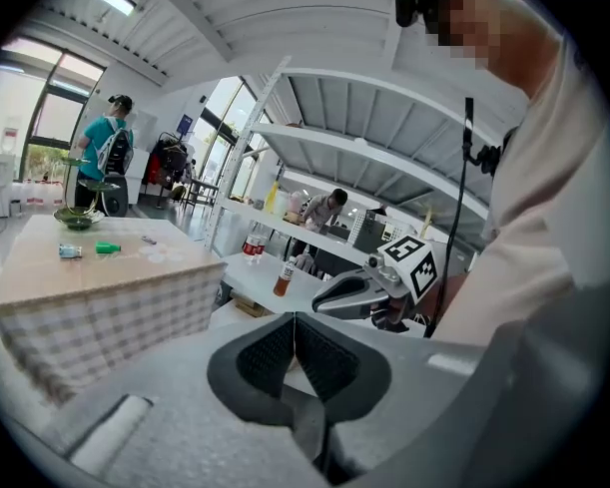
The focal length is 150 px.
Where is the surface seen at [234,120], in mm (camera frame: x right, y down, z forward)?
(-2187, -3904, 3625)

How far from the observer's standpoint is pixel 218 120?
10.322 ft

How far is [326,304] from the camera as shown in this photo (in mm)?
202

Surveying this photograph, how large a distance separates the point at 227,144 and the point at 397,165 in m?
5.337

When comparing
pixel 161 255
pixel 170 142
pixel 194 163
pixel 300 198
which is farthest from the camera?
pixel 194 163

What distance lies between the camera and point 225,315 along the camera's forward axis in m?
1.020

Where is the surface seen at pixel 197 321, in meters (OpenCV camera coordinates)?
(-0.508, 0.378, 0.579)

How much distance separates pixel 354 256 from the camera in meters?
0.593

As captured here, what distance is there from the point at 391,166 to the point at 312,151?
0.433 metres

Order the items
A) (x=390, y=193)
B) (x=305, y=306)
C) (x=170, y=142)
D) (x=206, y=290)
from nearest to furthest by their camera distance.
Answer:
1. (x=206, y=290)
2. (x=305, y=306)
3. (x=390, y=193)
4. (x=170, y=142)

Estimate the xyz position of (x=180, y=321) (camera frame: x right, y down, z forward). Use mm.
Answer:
(-516, 333, 478)

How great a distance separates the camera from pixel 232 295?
48.36 inches

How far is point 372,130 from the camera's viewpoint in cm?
89.0

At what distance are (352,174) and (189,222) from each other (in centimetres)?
285.6

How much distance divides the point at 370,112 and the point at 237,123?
16.670 ft

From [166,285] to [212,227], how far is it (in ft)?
1.312

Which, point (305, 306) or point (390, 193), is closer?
point (305, 306)

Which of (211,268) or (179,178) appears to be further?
(179,178)

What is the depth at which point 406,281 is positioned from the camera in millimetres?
180

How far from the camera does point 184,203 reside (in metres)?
3.098

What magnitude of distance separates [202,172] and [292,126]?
4408 mm

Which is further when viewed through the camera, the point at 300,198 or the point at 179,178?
the point at 179,178

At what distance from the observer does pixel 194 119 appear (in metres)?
2.387
